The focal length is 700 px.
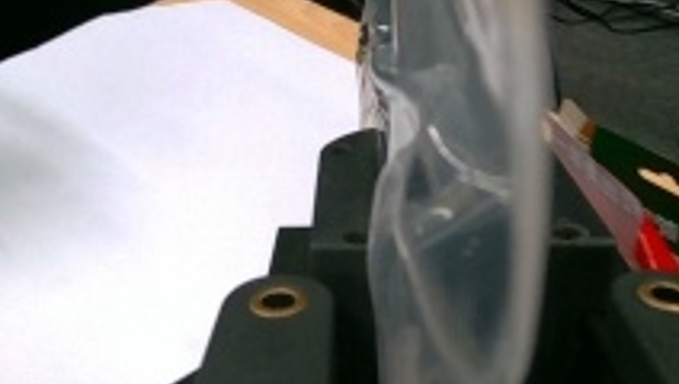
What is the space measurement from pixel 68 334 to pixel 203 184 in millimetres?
146

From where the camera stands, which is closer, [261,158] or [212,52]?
[261,158]

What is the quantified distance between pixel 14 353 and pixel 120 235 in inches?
4.08

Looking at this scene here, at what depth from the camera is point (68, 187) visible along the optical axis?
21.51 inches

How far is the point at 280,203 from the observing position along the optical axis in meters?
0.517

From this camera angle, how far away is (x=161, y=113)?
60.7 centimetres

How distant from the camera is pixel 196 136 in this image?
0.580 m

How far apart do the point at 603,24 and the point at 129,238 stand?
170.7 cm

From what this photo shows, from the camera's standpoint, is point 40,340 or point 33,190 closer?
point 40,340

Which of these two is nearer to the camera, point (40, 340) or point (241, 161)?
point (40, 340)

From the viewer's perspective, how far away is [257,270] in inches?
18.65

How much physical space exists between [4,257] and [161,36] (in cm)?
28.8

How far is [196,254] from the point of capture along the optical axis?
489mm

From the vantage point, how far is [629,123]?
1581mm

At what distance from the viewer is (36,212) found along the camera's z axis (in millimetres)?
530

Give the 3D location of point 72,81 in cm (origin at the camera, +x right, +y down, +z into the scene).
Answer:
(-24.7, -10.3, 65.1)

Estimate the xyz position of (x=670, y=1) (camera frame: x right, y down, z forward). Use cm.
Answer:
(96.2, -55.2, 193.6)
